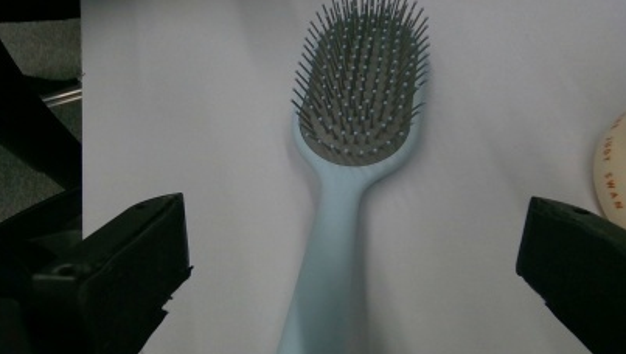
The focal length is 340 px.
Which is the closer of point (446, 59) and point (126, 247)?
point (126, 247)

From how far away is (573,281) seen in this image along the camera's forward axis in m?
0.07

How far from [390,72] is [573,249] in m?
0.14

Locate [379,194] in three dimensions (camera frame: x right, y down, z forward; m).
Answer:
(0.037, 0.010, 0.186)

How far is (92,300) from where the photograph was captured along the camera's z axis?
55mm

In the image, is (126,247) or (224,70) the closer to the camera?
(126,247)

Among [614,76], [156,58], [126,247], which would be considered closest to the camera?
[126,247]

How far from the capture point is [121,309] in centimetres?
6.2

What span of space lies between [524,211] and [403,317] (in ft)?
0.28

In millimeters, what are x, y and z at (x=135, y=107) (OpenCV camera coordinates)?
(-119, -47, 228)

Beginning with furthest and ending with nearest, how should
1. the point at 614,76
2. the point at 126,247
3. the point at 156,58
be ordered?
the point at 156,58 → the point at 614,76 → the point at 126,247

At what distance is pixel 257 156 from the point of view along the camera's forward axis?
0.668 feet

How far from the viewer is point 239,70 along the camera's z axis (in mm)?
231

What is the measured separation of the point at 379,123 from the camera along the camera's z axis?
177 millimetres

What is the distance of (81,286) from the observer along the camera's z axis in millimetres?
54

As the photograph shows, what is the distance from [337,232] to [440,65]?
0.13 m

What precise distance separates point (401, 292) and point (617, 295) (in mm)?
109

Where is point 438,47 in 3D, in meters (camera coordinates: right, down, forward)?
(0.083, -0.086, 0.222)

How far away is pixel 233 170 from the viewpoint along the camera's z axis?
0.20 meters

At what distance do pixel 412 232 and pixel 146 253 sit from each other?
138 mm

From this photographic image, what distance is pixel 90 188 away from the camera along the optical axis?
0.21 metres

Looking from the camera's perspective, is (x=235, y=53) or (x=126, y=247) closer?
(x=126, y=247)

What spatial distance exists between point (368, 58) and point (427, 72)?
0.164 ft
